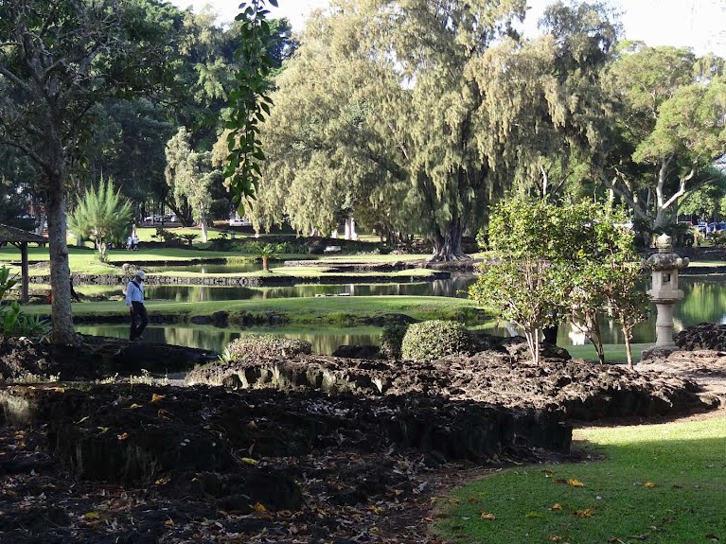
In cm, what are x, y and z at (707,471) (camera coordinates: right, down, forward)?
(311, 180, 846)

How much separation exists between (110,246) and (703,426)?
5280cm

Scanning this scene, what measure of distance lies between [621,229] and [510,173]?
31916 mm

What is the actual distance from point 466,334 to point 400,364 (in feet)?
11.0

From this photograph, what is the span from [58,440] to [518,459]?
4.29 m

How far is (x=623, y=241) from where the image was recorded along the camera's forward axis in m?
15.3

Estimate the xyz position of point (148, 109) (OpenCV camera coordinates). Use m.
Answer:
(-15.95, -12.08, 69.44)

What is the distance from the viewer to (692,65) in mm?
57071

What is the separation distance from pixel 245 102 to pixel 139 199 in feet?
223

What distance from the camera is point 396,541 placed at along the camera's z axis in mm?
6059

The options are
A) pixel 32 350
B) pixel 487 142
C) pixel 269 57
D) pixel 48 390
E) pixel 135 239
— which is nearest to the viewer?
pixel 269 57

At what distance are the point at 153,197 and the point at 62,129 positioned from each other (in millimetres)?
57511

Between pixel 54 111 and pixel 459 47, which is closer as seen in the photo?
pixel 54 111

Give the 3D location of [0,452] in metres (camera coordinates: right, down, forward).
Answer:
(-2.76, 1.37, 7.11)

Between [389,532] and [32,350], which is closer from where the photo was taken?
[389,532]

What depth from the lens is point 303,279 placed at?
41.5 meters

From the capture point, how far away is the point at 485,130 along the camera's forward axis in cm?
4546

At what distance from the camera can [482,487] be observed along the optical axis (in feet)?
24.4

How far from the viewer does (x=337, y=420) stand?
8.73 m

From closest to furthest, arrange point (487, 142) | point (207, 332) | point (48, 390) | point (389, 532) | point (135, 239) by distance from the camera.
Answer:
point (389, 532)
point (48, 390)
point (207, 332)
point (487, 142)
point (135, 239)

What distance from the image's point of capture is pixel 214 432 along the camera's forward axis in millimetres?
7191

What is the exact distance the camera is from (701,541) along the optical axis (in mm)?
5922

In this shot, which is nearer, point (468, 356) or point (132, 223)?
point (468, 356)
